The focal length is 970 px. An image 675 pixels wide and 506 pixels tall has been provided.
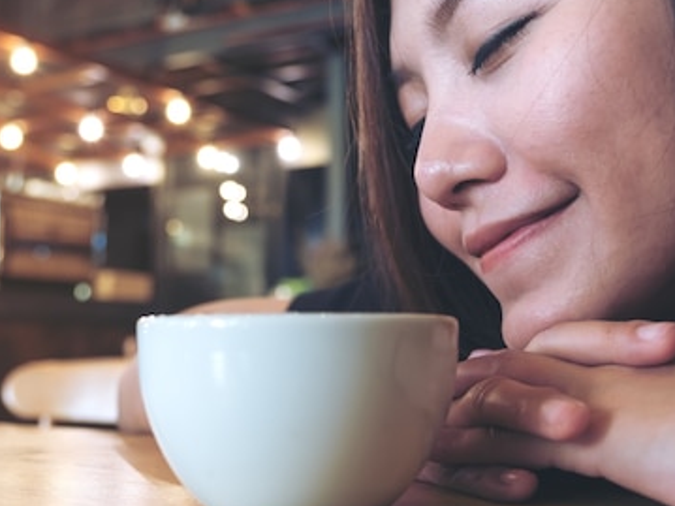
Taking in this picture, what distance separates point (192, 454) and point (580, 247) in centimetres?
52

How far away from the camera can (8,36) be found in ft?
15.9

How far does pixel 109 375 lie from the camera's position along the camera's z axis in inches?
59.0

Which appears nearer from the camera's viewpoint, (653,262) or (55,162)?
(653,262)

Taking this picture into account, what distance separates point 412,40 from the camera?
37.3 inches

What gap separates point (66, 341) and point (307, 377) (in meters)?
3.42

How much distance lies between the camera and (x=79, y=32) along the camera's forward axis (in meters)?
6.27

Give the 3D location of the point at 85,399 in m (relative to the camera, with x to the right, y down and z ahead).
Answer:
(-0.38, 0.22, 1.51)

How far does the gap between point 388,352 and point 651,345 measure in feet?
0.71

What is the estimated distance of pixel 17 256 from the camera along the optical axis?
415cm

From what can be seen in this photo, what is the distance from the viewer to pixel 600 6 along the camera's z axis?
867 mm

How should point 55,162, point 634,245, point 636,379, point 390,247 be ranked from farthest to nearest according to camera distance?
1. point 55,162
2. point 390,247
3. point 634,245
4. point 636,379

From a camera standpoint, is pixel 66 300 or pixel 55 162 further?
pixel 55 162

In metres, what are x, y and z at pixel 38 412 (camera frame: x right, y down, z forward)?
(-0.46, 0.25, 1.55)

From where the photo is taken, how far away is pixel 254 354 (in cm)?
45

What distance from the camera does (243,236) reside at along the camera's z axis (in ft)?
20.3

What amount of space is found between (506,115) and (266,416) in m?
0.51

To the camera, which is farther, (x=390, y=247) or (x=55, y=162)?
(x=55, y=162)

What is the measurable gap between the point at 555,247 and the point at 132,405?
0.60 m

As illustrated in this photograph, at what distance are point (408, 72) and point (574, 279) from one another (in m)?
0.28

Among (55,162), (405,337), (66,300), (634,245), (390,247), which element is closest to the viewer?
(405,337)

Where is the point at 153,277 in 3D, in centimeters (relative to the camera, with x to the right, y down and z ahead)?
(-110, 15, 598)

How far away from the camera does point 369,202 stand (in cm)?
124
